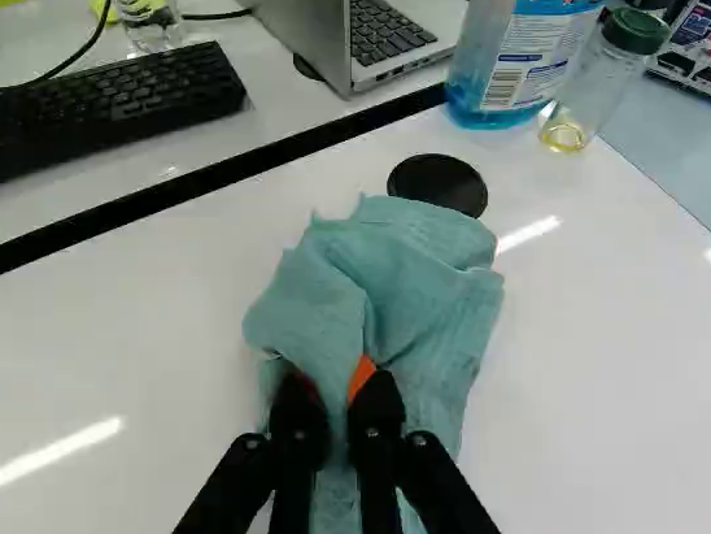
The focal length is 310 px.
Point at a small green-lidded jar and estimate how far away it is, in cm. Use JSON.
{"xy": [603, 76], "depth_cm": 24.2}
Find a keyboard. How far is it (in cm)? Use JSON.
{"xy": [79, 114], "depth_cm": 28.1}
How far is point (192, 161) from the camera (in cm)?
29.6
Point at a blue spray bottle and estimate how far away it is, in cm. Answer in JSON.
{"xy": [526, 50], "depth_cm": 24.7}
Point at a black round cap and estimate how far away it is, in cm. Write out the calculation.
Position in the image: (437, 182)
Opposite edges: (393, 168), (487, 193)
Apparent span = √((487 - 393)² + (193 - 168)²) = 97 px
Physical span ≈ 8.9 cm
Depth = focal length × physical span / apparent span = 310 × 8.9 / 97 = 28.4 cm
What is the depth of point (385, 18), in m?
0.361
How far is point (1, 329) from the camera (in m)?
0.229
